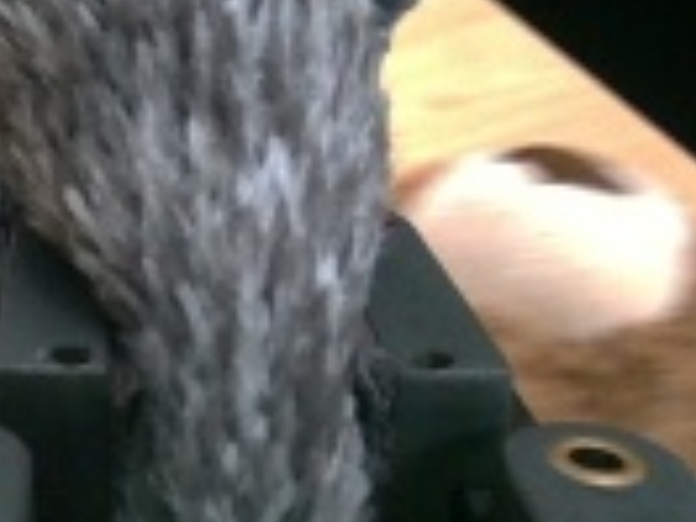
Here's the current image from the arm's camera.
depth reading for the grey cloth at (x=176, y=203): 0.085 m.
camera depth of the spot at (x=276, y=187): 0.086 m.
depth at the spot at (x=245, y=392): 0.081 m.
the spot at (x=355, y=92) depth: 0.092 m.
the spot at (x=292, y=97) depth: 0.089 m.
